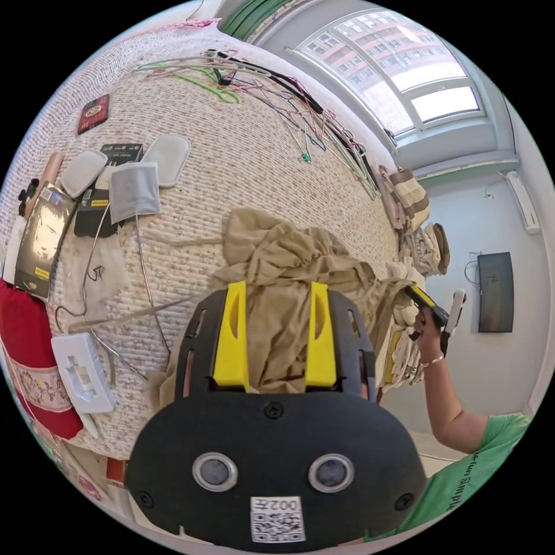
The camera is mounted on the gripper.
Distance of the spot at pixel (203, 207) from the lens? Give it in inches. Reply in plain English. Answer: The camera is separated from the spot at pixel (203, 207) by 9.8 in.
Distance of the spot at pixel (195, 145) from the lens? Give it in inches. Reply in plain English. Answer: The camera is separated from the spot at pixel (195, 145) by 9.3 in.
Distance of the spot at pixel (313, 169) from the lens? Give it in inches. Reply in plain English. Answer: The camera is separated from the spot at pixel (313, 169) by 16.6 in.
